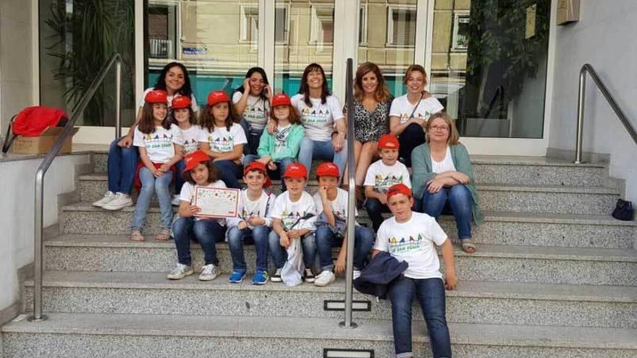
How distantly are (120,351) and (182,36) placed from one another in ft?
13.9

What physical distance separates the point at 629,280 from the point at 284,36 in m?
4.42

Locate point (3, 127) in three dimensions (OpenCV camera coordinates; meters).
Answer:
(-3.03, -0.50, 5.27)

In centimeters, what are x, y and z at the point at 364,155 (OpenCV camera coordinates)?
(35, -18, 420)

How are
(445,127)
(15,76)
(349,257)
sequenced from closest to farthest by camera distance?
(349,257), (445,127), (15,76)

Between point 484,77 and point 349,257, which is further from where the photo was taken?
point 484,77

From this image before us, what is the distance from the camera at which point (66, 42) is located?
20.0 feet

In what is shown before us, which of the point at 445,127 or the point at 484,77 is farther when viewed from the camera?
the point at 484,77

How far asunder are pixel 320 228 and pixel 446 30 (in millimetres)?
3679

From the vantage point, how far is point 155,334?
3186 millimetres

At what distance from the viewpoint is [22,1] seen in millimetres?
5555

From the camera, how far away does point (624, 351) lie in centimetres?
313

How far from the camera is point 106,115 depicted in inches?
241

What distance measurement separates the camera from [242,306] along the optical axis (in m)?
3.44

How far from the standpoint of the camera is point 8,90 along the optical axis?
213 inches

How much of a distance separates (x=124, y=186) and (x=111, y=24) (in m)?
2.86

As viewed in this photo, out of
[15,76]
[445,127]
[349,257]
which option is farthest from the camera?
[15,76]

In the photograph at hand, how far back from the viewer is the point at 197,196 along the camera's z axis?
3.56 meters

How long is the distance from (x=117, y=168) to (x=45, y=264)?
2.74 feet

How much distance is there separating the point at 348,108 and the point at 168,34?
137 inches

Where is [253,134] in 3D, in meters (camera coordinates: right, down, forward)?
(-0.56, -0.38, 4.69)

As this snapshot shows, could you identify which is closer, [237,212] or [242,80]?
[237,212]

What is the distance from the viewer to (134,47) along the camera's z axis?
612cm
